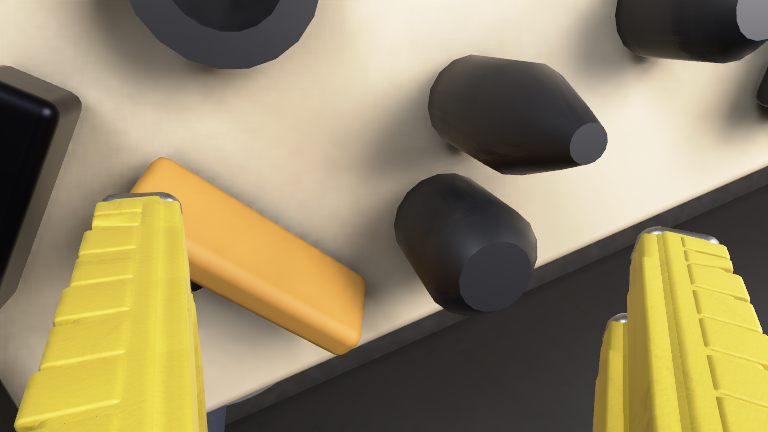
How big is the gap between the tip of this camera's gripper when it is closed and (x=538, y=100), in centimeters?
13.2

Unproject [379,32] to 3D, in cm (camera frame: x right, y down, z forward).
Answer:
(-0.3, -11.4, 30.8)

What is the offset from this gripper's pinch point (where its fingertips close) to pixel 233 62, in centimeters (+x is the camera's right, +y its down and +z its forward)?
(-8.3, -9.6, 10.9)

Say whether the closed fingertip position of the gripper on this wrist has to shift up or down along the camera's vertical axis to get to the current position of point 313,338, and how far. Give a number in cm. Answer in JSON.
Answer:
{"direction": "down", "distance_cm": 5.9}

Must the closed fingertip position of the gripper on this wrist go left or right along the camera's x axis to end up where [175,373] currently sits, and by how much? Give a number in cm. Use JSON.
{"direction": "left", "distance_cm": 3.9}

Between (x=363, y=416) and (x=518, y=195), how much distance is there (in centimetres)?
91.6

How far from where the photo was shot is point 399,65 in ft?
1.045

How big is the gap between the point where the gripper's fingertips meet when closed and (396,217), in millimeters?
207

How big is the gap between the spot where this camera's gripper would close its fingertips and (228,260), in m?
0.160

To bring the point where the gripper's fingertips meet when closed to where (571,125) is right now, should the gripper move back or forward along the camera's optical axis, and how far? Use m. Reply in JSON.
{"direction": "forward", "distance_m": 0.072}

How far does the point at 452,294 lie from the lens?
0.288 m

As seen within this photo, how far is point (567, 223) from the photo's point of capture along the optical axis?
39.2 centimetres

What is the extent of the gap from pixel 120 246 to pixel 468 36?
27.2 centimetres

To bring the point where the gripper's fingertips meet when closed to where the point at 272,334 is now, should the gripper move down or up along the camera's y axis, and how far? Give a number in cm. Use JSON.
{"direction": "down", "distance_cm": 7.0}

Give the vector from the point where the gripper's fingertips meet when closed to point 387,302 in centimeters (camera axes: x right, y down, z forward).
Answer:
(-0.3, 4.9, 23.3)

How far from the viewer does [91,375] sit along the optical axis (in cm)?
7.5

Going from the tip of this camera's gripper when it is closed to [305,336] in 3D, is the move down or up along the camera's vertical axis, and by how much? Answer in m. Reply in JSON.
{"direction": "down", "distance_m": 0.057}

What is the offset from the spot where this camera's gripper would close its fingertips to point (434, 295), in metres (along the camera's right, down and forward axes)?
(0.024, 0.031, 0.154)

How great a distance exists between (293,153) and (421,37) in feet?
0.362

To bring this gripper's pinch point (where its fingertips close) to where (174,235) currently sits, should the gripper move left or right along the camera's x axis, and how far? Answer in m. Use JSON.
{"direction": "left", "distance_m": 0.055}
